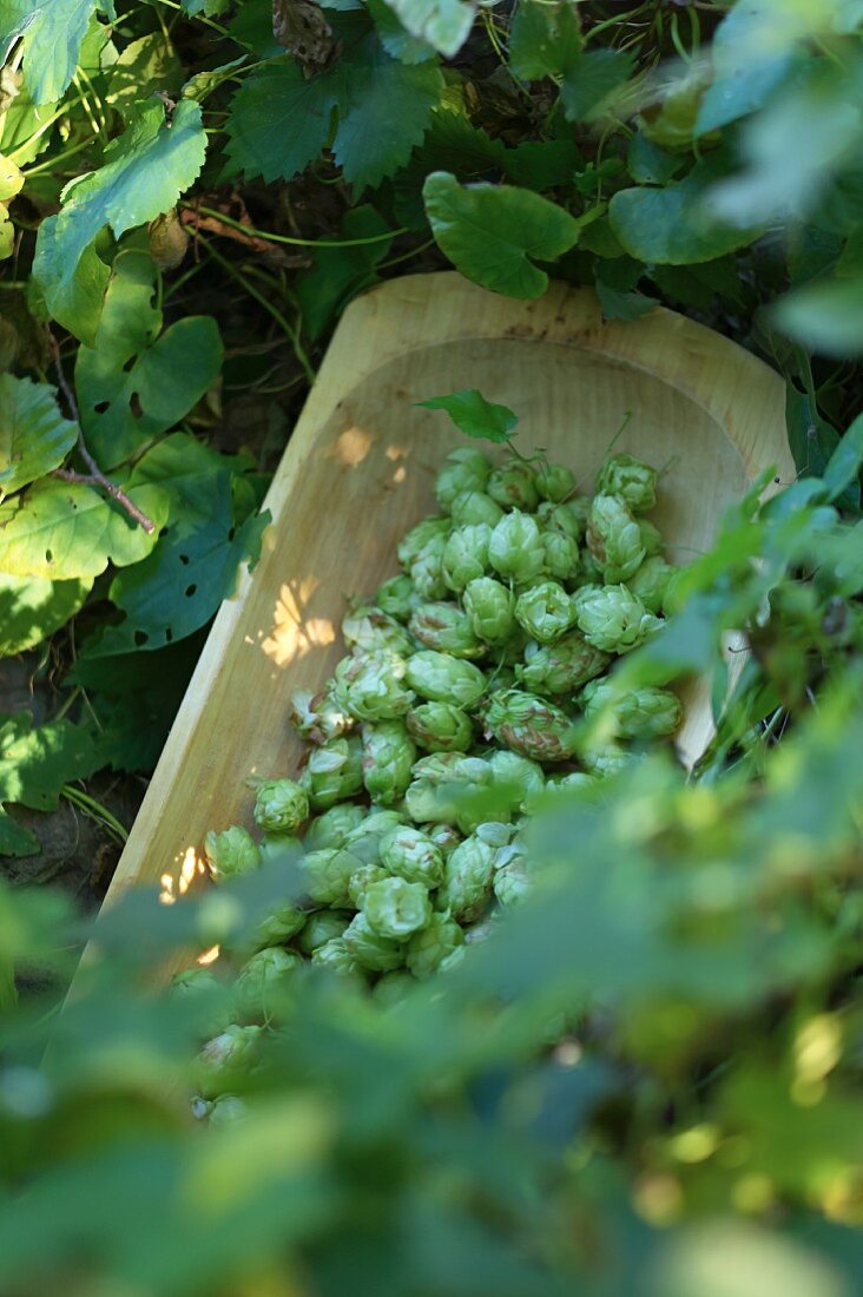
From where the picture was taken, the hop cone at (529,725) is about 69 centimetres away.
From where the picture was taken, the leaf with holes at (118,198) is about 68 centimetres away.
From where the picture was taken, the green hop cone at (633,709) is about 68 centimetres away.
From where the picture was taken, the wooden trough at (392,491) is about 79 centimetres away.
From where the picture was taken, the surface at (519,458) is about 75 centimetres away.
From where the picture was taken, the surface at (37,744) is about 77 centimetres away.
